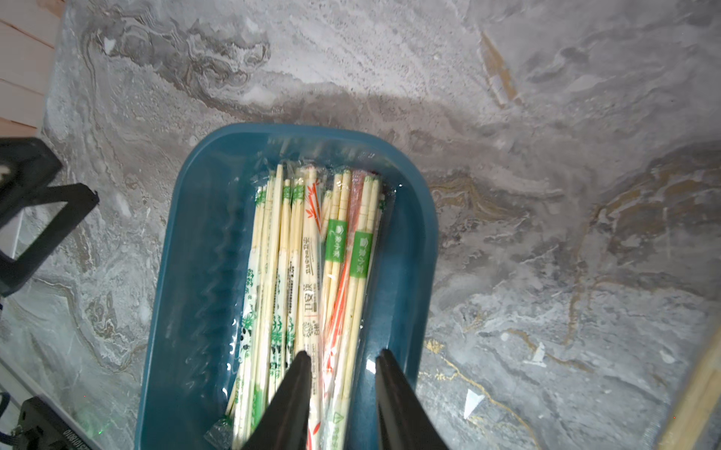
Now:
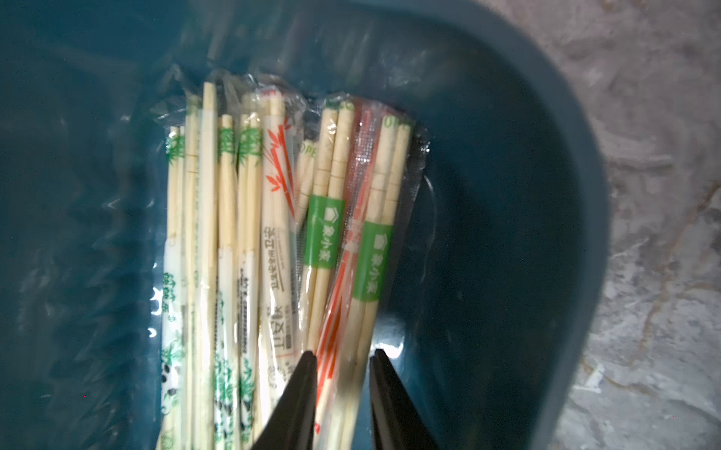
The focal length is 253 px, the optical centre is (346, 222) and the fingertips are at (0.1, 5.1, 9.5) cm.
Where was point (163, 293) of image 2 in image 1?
[246, 281]
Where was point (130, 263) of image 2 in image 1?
[230, 263]
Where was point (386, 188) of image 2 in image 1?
[367, 213]
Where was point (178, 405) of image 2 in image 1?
[248, 356]
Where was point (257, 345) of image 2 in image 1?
[297, 308]
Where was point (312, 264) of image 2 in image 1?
[329, 259]
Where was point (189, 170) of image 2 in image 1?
[266, 208]
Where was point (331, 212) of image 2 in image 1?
[339, 228]
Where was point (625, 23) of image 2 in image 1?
[514, 114]
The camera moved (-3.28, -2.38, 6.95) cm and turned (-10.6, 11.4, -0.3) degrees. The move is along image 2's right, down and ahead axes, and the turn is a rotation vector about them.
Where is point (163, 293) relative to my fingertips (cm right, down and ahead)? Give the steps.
Match in image 1: (246, 281)
Lens distortion: small
Corrected for the turn = (246, 281) rotated by (10.6, -11.4, 0.3) degrees = (185, 236)
Disparity in y = 236 − 293 = -57 px
Pixels from centre = 236 − 222 = 14 px
Depth = (focal length × move down − pixels from centre × move ahead) / disparity = (253 × (-2.38) − 14 × 6.95) / (-57) = (-602.14 − 97.3) / (-57) = -699.44 / (-57) = 12.3 cm
Right of the camera ≈ -8.9 cm
Down from the camera ≈ 3.3 cm
Offset = (right, down, depth) − fingertips = (-8.9, 3.3, 12.3) − (0.1, 5.1, 9.5) = (-9.0, -1.8, 2.8) cm
Would closing now pinch that exact spot? no
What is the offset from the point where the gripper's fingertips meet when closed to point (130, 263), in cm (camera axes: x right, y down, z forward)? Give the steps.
Match in image 1: (230, 263)
Lens distortion: small
Corrected for the turn = (230, 263) rotated by (10.6, -11.4, 0.3) degrees = (164, 217)
Disparity in y = 217 − 263 = -46 px
Pixels from centre = 217 − 222 = -5 px
Depth = (focal length × move down − pixels from centre × move ahead) / disparity = (253 × (-2.38) − (-5) × 6.95) / (-46) = (-602.14 − (-34.75)) / (-46) = -567.39 / (-46) = 12.3 cm
Right of the camera = (x − centre x) × depth / focal length = (130 − 346) × 12.3 / 253 = -10.5 cm
Down from the camera = (y − centre y) × depth / focal length = (263 − 222) × 12.3 / 253 = 2.0 cm
Offset = (right, down, depth) − fingertips = (-10.5, 2.0, 12.3) − (0.1, 5.1, 9.5) = (-10.6, -3.1, 2.8) cm
Would closing now pinch that exact spot? no
